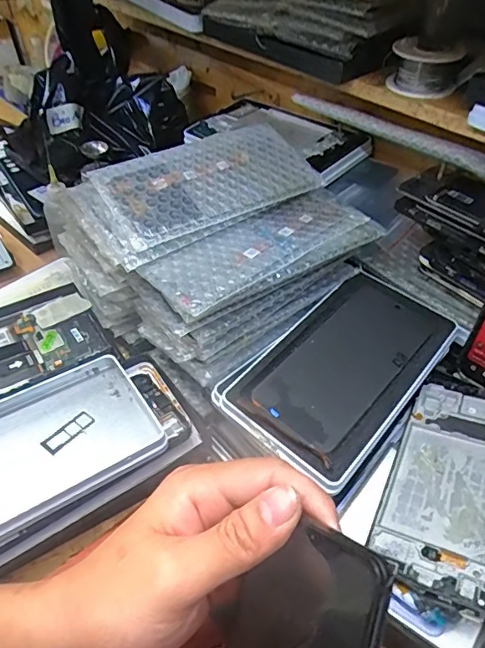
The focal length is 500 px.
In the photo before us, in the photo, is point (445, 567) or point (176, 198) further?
point (176, 198)

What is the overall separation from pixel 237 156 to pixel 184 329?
15.9 cm

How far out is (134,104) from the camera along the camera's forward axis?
21.42 inches

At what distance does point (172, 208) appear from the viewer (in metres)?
0.37

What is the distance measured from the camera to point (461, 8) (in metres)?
0.35

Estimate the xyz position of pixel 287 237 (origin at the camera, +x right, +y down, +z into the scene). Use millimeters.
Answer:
(34, -66, 378)

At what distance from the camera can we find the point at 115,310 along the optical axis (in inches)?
17.26

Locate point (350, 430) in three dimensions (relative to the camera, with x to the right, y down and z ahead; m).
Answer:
(0.074, 0.073, 0.338)

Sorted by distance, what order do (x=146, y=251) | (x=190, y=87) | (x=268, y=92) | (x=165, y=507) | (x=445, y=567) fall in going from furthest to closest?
(x=190, y=87), (x=268, y=92), (x=146, y=251), (x=445, y=567), (x=165, y=507)

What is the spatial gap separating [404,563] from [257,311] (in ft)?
0.63

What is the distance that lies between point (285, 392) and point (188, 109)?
41.4 centimetres

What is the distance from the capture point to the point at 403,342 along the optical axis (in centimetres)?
38.8

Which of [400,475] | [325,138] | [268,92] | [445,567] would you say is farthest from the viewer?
[268,92]

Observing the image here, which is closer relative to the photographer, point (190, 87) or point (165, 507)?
point (165, 507)

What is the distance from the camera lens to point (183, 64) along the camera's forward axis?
2.010 ft

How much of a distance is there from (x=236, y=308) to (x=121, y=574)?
0.20m

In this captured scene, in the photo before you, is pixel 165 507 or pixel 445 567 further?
pixel 445 567

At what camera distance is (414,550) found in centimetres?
28.5

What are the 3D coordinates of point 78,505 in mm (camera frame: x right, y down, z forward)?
(-108, 119, 326)

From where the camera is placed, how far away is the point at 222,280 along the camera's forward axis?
1.134ft

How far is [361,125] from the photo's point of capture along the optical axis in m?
0.39

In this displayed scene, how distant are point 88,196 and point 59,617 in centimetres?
28.7

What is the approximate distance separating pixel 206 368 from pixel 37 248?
12.73 inches
